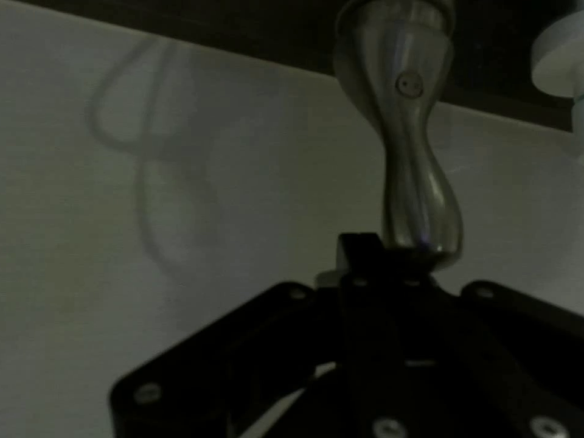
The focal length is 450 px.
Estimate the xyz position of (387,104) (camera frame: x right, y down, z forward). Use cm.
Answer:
(3.7, -4.4, 17.2)

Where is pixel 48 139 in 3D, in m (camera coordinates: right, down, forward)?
(-0.144, -0.048, 0.262)

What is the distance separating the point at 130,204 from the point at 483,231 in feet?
0.777

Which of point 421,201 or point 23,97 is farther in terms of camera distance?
point 23,97

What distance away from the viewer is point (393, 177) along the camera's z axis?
15.4 cm

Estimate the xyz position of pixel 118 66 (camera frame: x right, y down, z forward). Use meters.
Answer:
(-0.108, -0.095, 0.277)

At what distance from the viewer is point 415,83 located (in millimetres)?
173

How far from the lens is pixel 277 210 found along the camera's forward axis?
284mm

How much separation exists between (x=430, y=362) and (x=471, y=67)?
234 millimetres

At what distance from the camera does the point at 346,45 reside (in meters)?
0.188

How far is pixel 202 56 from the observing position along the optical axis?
28.7cm

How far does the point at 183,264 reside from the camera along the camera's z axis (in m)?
0.269

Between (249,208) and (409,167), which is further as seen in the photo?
(249,208)

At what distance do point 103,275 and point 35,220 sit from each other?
0.164 feet

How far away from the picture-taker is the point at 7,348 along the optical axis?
24.3 cm

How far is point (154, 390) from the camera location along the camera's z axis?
8.6cm

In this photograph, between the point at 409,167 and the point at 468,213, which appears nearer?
the point at 409,167

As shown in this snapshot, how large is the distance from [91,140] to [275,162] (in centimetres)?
11.3

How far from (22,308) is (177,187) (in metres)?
0.110

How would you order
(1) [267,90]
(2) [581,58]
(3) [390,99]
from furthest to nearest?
(1) [267,90]
(2) [581,58]
(3) [390,99]

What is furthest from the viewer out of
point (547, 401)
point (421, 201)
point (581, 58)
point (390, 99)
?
point (581, 58)

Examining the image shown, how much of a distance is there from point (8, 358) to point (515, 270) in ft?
1.065

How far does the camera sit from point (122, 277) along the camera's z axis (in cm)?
26.1
